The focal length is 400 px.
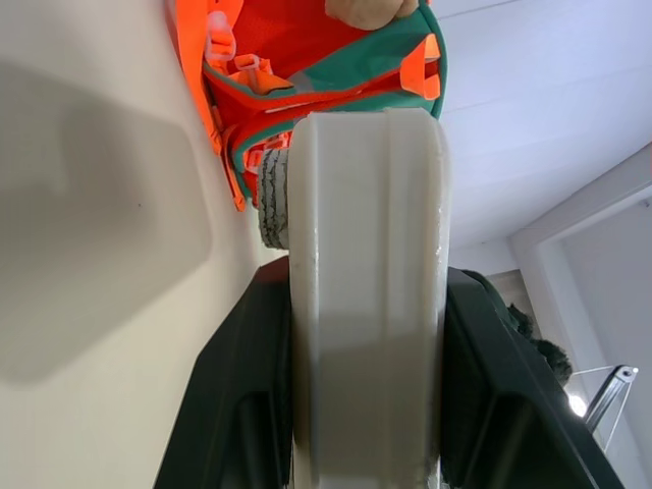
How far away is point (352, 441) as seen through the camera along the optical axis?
0.07m

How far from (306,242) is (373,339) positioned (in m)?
0.02

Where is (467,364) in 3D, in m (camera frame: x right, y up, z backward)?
(0.021, -0.018, -0.061)

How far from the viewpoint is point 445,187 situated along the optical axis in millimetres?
68

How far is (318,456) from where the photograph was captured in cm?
7.0

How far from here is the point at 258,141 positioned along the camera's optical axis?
11.33 inches

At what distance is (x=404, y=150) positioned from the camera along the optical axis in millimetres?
68

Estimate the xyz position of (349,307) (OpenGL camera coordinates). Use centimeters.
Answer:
(0.4, -1.0, -6.7)

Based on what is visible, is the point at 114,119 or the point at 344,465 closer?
the point at 344,465

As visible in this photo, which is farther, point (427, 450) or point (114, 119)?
point (114, 119)

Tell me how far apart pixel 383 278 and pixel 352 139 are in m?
0.02

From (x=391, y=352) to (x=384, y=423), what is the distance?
13 mm

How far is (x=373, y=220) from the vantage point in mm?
68

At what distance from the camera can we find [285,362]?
61 mm

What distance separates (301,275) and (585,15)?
106.1 cm

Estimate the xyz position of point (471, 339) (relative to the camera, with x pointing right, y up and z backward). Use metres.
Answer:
(0.023, -0.015, -0.062)

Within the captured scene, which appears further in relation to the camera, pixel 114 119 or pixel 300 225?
pixel 114 119

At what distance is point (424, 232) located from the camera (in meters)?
0.07

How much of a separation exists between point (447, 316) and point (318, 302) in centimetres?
2.2

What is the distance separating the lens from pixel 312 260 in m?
0.07
